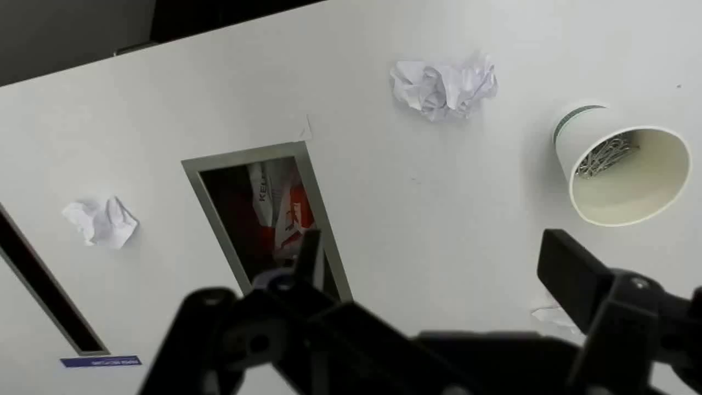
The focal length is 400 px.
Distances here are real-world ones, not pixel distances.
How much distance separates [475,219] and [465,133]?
111 mm

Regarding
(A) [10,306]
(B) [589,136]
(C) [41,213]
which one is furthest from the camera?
(A) [10,306]

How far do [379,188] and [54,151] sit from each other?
1.368 ft

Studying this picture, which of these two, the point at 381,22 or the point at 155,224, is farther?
the point at 155,224

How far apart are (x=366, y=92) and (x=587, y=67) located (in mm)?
211

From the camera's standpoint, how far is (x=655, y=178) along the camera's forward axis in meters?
0.348

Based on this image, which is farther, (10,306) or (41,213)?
(10,306)

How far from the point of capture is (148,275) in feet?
2.003

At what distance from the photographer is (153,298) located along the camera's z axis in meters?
0.638

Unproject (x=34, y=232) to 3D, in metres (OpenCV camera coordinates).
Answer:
(-0.472, 0.050, 0.595)

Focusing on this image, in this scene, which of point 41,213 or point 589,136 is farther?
point 41,213

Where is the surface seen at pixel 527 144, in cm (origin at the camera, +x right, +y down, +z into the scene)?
(18.2, -5.7, 42.4)

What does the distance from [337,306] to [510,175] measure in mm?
393

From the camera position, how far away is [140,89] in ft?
1.494

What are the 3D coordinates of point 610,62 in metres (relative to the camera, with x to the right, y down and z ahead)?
(0.237, -0.126, 0.373)

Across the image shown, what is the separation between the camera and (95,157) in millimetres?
511

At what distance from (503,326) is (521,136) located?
0.282 m

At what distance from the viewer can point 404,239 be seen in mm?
511

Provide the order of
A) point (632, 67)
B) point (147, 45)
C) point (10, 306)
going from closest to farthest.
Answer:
point (632, 67) < point (147, 45) < point (10, 306)

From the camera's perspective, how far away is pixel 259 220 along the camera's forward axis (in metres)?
0.600

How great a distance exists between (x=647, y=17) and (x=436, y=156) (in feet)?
0.722

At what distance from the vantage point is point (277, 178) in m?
0.555

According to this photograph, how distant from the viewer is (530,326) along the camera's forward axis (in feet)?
1.808
